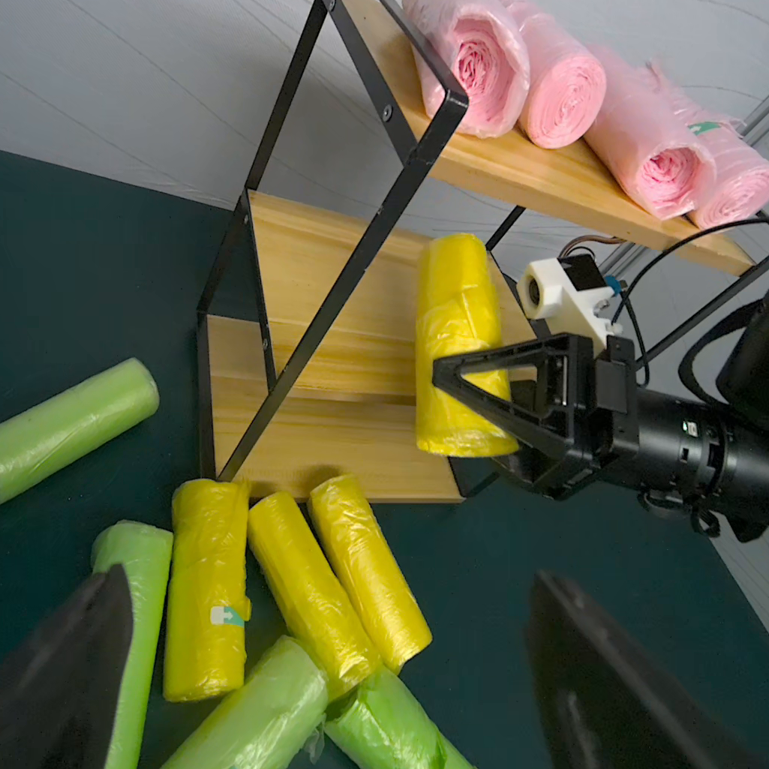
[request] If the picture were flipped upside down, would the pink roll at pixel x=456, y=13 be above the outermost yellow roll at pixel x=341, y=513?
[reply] No
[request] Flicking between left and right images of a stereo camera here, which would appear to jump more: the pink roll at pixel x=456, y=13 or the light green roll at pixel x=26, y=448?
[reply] The pink roll
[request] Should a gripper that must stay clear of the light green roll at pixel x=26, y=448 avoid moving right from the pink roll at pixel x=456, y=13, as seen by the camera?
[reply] No
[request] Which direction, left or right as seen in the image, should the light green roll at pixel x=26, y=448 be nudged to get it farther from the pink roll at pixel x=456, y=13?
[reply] Left
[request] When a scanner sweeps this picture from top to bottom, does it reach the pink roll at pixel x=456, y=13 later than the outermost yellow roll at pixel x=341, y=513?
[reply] No
